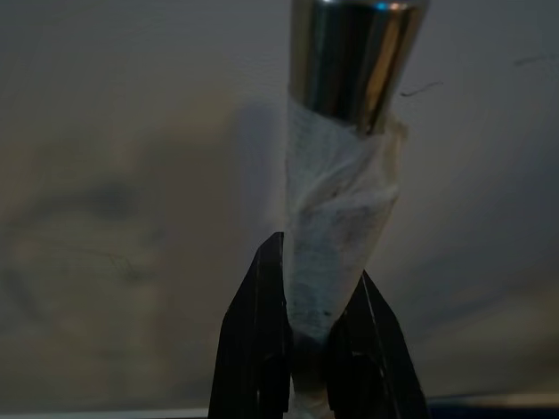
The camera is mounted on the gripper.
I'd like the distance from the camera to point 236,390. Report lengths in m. About 0.062m.
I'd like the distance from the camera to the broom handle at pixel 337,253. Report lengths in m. About 0.061m.
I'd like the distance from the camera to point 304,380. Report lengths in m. About 0.077m.
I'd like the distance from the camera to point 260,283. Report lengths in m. About 0.075m.
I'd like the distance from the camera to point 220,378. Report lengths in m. About 0.064m.
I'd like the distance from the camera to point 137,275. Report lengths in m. About 0.217m.
